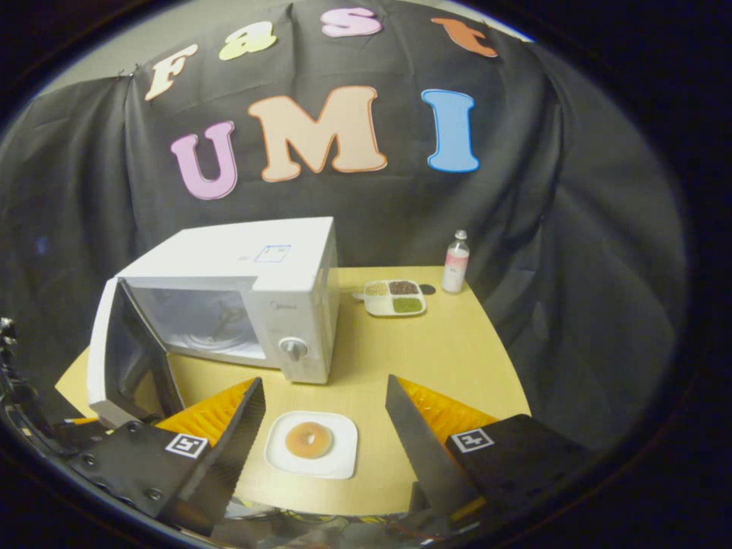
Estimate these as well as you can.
* **sensor-to-white microwave at (261, 297) distance (cm):** 29.3
* **the small bottle at (456, 263) depth value (cm):** 61.8
* **viewer distance to the round browned doughnut at (309, 440) (cm):** 29.1
* **pixel (422, 129) camera distance (cm):** 56.4
* **pixel (404, 343) or pixel (254, 309) farther away:** pixel (404, 343)
* **pixel (360, 417) distance from viewpoint (cm):** 34.6
* **spatial distance the small bottle at (456, 263) to pixel (422, 129) (cm):** 43.3
* **shallower of pixel (370, 306) and pixel (300, 297):** pixel (300, 297)
